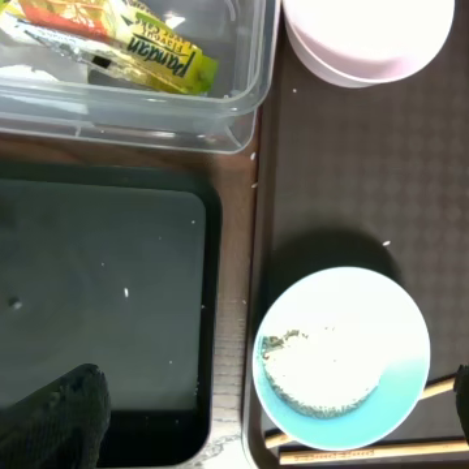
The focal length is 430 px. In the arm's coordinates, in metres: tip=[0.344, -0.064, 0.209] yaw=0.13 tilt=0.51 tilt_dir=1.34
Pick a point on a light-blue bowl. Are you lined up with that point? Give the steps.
Light-blue bowl: at (344, 293)
Going straight down, the gripper lands at: (221, 285)
Gap right in the picture ≈ 0.087 m
Gap up in the picture ≈ -0.005 m
Picture right, in the arm's axes = (cos(yaw), sin(yaw)) = (cos(0.13), sin(0.13)) = (0.992, 0.130)
Picture up, in the arm's axes = (-sin(yaw), cos(yaw)) = (-0.130, 0.992)
Move = gap right × picture right + gap up × picture up = 0.087 × (0.992, 0.130) + (-0.005) × (-0.130, 0.992) = (0.087, 0.006) m
Goal = tip + move = (0.344, -0.064) + (0.087, 0.006) = (0.431, -0.058) m
Length of the move = √(0.087² + 0.006²) = 0.087 m
Lined up (within 0.02 m)? 0.087 ≥ 0.02, so no
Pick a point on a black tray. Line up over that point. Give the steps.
Black tray: at (155, 437)
Going straight down, the gripper lands at: (221, 285)
Gap right in the picture ≈ -0.046 m
Gap up in the picture ≈ -0.107 m
Picture right, in the arm's axes = (cos(yaw), sin(yaw)) = (cos(0.13), sin(0.13)) = (0.992, 0.130)
Picture up, in the arm's axes = (-sin(yaw), cos(yaw)) = (-0.130, 0.992)
Move = gap right × picture right + gap up × picture up = -0.046 × (0.992, 0.130) + (-0.107) × (-0.130, 0.992) = (-0.032, -0.112) m
Goal = tip + move = (0.344, -0.064) + (-0.032, -0.112) = (0.312, -0.176) m
Length of the move = √((-0.032)² + (-0.112)²) = 0.116 m
Lined up to begin with (within 0.02 m)? 0.116 ≥ 0.02, so no
